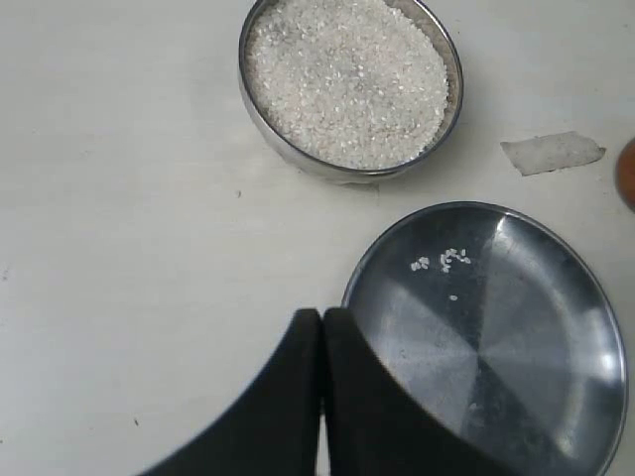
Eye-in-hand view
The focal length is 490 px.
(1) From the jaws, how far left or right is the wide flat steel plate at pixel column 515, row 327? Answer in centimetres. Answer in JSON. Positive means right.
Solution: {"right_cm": 13.3}
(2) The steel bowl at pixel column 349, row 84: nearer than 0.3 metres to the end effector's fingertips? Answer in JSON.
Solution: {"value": true}
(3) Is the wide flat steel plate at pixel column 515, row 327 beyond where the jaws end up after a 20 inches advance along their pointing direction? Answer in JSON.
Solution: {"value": false}
